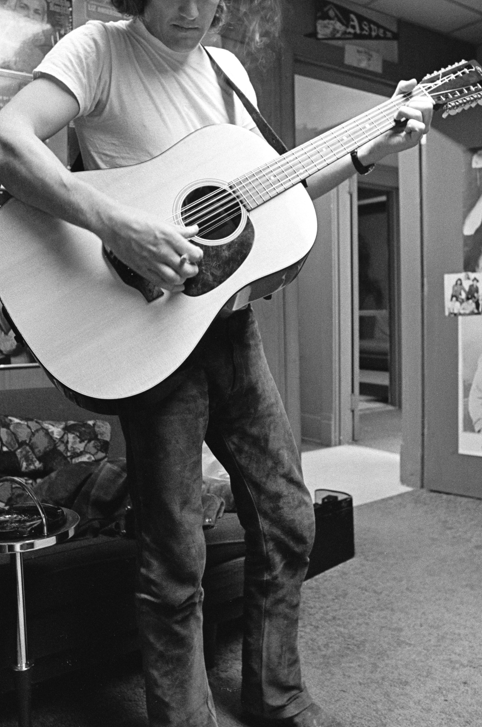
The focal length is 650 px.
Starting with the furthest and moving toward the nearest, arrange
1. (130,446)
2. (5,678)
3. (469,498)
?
(469,498), (5,678), (130,446)

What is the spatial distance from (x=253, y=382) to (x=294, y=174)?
0.33 meters

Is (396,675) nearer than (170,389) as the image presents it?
No

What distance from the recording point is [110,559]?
1267 millimetres

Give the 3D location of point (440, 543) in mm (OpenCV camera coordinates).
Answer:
(643, 576, 2126)

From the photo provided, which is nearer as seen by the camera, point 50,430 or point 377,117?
point 377,117

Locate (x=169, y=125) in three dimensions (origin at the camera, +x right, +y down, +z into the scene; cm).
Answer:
(-11, -36, 97)

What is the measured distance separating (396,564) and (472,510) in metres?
0.60

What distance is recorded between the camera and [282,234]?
94cm

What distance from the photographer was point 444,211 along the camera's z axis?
222 centimetres

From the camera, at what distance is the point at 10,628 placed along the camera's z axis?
1166mm

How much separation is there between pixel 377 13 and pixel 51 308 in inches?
31.8

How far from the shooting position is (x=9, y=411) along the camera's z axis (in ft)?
5.21

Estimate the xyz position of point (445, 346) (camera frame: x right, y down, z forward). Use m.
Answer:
(0.80, -0.07, 2.52)

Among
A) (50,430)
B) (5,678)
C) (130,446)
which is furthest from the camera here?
(50,430)

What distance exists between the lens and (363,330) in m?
1.86

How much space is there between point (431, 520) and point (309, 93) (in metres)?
1.62

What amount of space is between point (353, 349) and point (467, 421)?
0.68 metres

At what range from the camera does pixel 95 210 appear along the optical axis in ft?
2.80

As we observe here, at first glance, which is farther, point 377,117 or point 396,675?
point 396,675

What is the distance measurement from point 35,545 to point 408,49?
1080 millimetres

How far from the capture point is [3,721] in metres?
1.22

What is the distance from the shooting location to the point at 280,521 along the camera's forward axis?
109 cm
